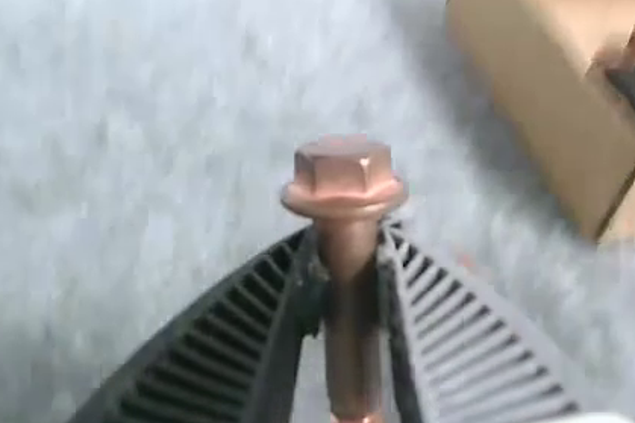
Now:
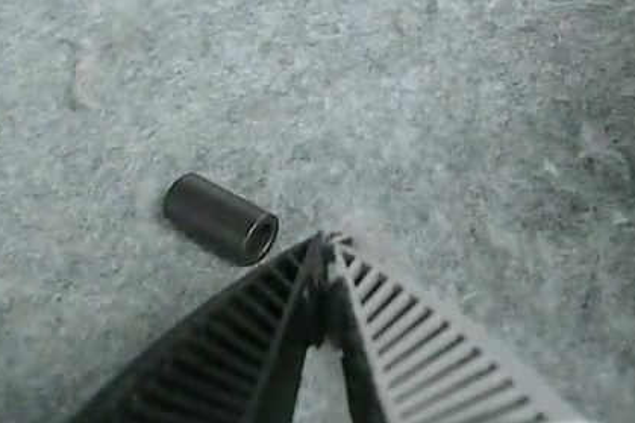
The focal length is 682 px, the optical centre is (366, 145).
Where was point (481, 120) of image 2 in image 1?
[128, 260]
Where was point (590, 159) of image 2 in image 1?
hidden
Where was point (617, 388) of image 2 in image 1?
out of view
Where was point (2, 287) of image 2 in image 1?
out of view
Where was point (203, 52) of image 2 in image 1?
out of view
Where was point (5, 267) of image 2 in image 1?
out of view
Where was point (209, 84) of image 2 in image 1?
out of view
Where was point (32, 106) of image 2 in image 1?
out of view
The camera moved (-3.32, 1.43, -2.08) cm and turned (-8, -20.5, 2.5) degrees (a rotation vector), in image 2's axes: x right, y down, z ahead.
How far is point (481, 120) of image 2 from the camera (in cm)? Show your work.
Match in image 1: (128, 260)
Lens distortion: small
Corrected for the turn = (128, 260) rotated by (8, 20.5, -2.5) degrees = (386, 164)
Disparity in x = 386 - 481 = -95 px
Pixels from centre = 386 - 366 = 20 px
Depth = (focal length * move right - pixels from centre * move ahead) / disparity = (682 * (-3.32) - 20 * (-2.08)) / (-95) = (-2264.24 - (-41.6)) / (-95) = -2222.64 / (-95) = 23.4 cm
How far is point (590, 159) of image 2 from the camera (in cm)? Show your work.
Match in image 1: hidden, so can't triangulate
Depth ~ 22.1 cm
